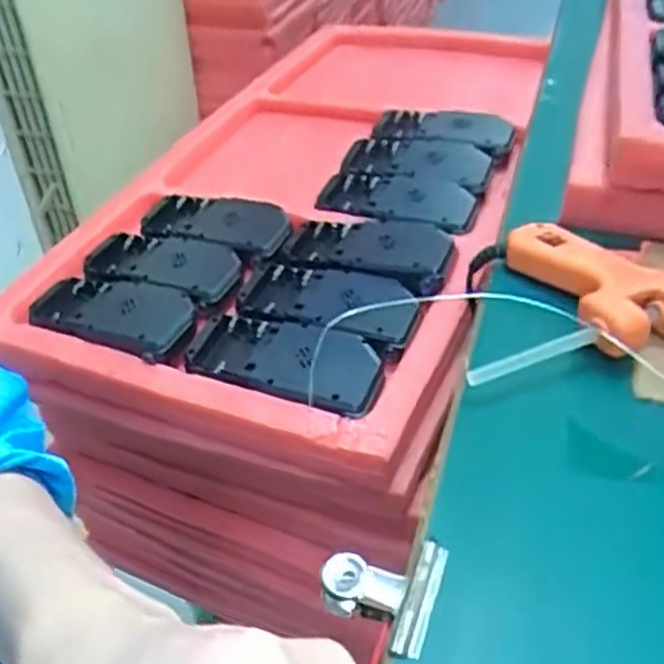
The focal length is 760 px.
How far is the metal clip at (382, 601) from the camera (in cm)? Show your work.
Opposite edges: (319, 574), (444, 574)
Real span ≈ 5.0 cm
Apparent span = 444 - 319 = 125 px
Distance = focal length · real span / apparent span = 760 · 5.0 / 125 = 30.4 cm
